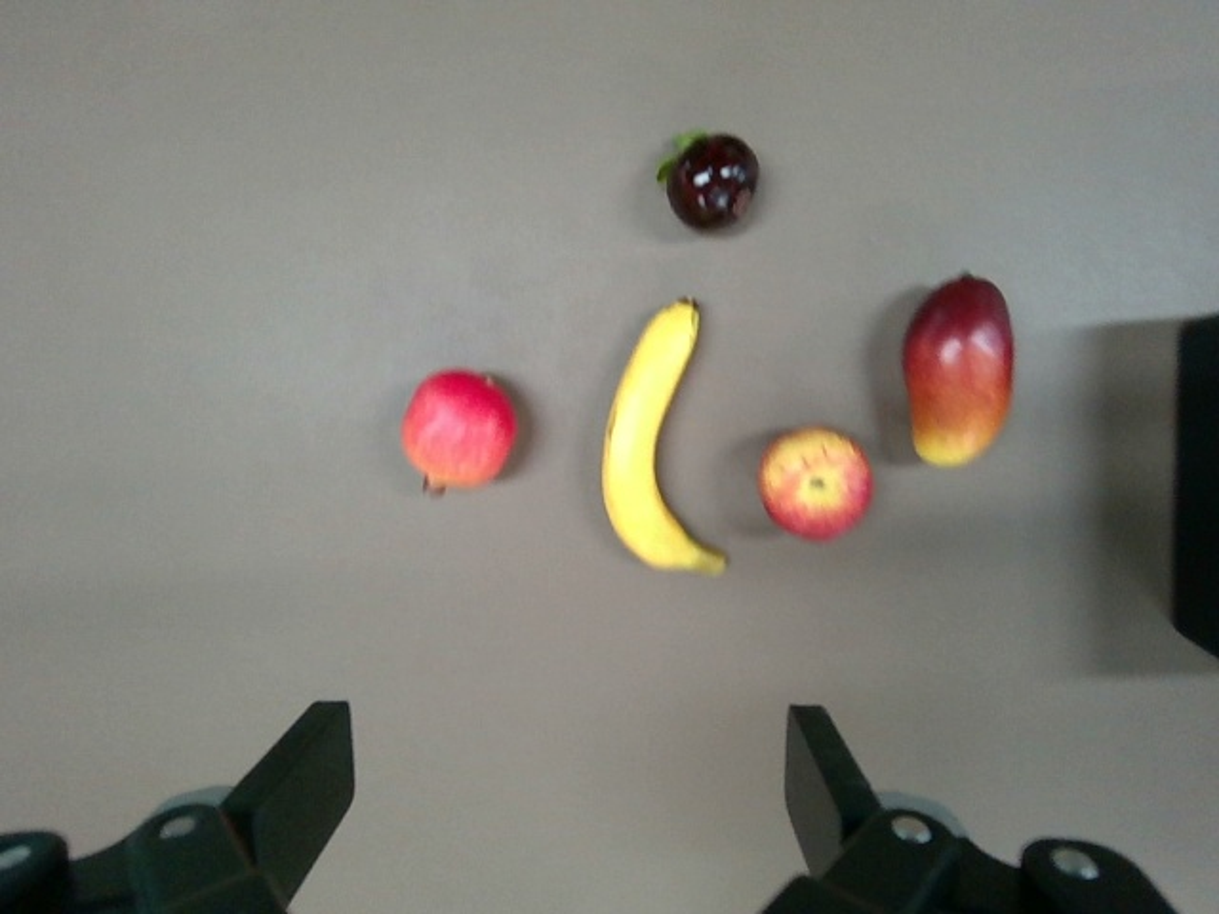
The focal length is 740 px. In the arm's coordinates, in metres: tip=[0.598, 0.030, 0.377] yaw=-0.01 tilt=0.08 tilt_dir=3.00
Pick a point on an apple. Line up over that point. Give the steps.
Apple: at (814, 471)
Where the gripper would land: (641, 516)
Gap right in the image ~ 0.111 m
Gap up in the image ~ 0.032 m
Image right, in the arm's axes = (cos(yaw), sin(yaw)) = (cos(-0.01), sin(-0.01)) = (1.000, -0.010)
Image up, in the arm's axes = (-sin(yaw), cos(yaw)) = (0.010, 1.000)
Move = gap right * image right + gap up * image up = 0.111 * (1.000, -0.010) + 0.032 * (0.010, 1.000) = (0.111, 0.031) m
Goal = tip + move = (0.598, 0.030) + (0.111, 0.031) = (0.709, 0.061) m
Length of the move = sqrt(0.111**2 + 0.031**2) = 0.115 m
Lined up to begin with (within 0.02 m)? 0.115 >= 0.02, so no
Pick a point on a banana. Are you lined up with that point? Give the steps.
Banana: at (650, 532)
Where the gripper would land: (641, 516)
Gap right in the image ~ 0.006 m
Gap up in the image ~ -0.011 m
Image right, in the arm's axes = (cos(yaw), sin(yaw)) = (cos(-0.01), sin(-0.01)) = (1.000, -0.010)
Image up, in the arm's axes = (-sin(yaw), cos(yaw)) = (0.010, 1.000)
Move = gap right * image right + gap up * image up = 0.006 * (1.000, -0.010) + (-0.011) * (0.010, 1.000) = (0.006, -0.011) m
Goal = tip + move = (0.598, 0.030) + (0.006, -0.011) = (0.604, 0.019) m
Length of the move = sqrt(0.006**2 + (-0.011)**2) = 0.013 m
Lined up (within 0.02 m)? 0.013 < 0.02, so yes
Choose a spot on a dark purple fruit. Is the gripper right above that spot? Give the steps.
Dark purple fruit: at (709, 179)
Where the gripper would land: (641, 516)
Gap right in the image ~ 0.049 m
Gap up in the image ~ 0.217 m
Image right, in the arm's axes = (cos(yaw), sin(yaw)) = (cos(-0.01), sin(-0.01)) = (1.000, -0.010)
Image up, in the arm's axes = (-sin(yaw), cos(yaw)) = (0.010, 1.000)
Move = gap right * image right + gap up * image up = 0.049 * (1.000, -0.010) + 0.217 * (0.010, 1.000) = (0.051, 0.217) m
Goal = tip + move = (0.598, 0.030) + (0.051, 0.217) = (0.649, 0.247) m
Length of the move = sqrt(0.051**2 + 0.217**2) = 0.223 m
Lined up (within 0.02 m)? 0.223 >= 0.02, so no
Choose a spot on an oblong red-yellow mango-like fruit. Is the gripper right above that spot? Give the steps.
Oblong red-yellow mango-like fruit: at (959, 351)
Where the gripper would land: (641, 516)
Gap right in the image ~ 0.201 m
Gap up in the image ~ 0.105 m
Image right, in the arm's axes = (cos(yaw), sin(yaw)) = (cos(-0.01), sin(-0.01)) = (1.000, -0.010)
Image up, in the arm's axes = (-sin(yaw), cos(yaw)) = (0.010, 1.000)
Move = gap right * image right + gap up * image up = 0.201 * (1.000, -0.010) + 0.105 * (0.010, 1.000) = (0.202, 0.103) m
Goal = tip + move = (0.598, 0.030) + (0.202, 0.103) = (0.800, 0.133) m
Length of the move = sqrt(0.202**2 + 0.103**2) = 0.227 m
Lined up (within 0.02 m)? 0.227 >= 0.02, so no
